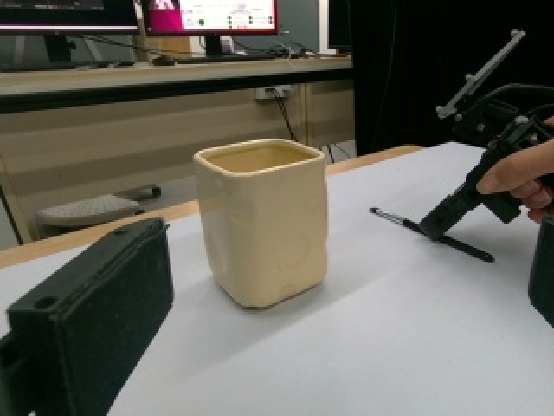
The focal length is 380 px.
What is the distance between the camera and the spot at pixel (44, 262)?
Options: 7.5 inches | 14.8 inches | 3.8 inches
14.8 inches
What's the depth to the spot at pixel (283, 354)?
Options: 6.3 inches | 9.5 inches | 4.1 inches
9.5 inches
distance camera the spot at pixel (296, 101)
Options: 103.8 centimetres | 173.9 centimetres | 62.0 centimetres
173.9 centimetres
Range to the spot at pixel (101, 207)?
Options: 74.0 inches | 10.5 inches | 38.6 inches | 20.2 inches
74.0 inches
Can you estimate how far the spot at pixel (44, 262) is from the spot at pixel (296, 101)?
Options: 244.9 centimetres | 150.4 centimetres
150.4 centimetres
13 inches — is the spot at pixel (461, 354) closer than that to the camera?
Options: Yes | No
Yes
